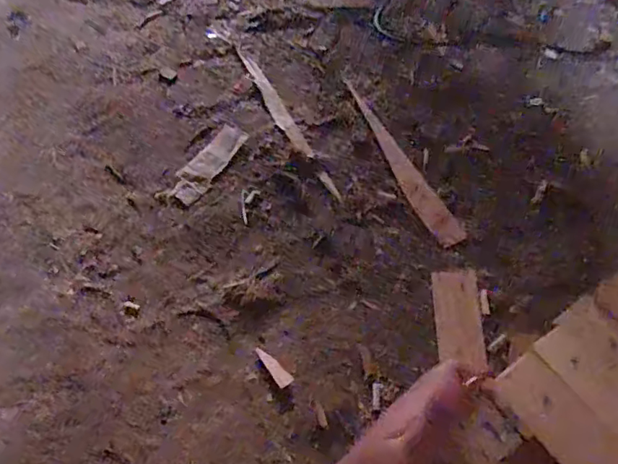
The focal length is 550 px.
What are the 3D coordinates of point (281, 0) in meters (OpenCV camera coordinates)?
(-0.048, -0.407, 0.973)

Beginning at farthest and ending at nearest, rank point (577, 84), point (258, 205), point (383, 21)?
point (383, 21)
point (577, 84)
point (258, 205)

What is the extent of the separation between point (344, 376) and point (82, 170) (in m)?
0.45

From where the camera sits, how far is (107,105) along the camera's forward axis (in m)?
0.81

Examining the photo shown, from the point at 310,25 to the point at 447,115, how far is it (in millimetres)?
293

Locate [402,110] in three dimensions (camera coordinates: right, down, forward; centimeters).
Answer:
(14.3, -18.5, 84.3)

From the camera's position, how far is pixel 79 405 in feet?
1.95

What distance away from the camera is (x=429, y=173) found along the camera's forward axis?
78.4 centimetres

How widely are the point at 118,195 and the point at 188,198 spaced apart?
0.09 metres

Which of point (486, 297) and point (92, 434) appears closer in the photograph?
point (92, 434)

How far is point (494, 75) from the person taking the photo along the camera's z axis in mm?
868

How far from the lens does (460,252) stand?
2.349 feet

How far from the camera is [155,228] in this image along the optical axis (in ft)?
2.40

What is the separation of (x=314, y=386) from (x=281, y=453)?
0.08m

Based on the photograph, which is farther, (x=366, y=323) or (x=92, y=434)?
(x=366, y=323)

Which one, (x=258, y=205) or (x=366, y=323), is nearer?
(x=366, y=323)

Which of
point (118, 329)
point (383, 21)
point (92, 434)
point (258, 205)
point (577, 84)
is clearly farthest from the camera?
point (383, 21)

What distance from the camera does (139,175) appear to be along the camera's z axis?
0.77 meters

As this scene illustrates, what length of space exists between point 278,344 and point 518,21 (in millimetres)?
656

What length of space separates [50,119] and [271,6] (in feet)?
1.37

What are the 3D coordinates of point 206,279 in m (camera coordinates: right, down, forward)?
(-0.129, 0.060, 0.700)

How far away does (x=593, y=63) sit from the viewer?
2.812 ft

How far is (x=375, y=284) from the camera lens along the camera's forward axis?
2.307ft
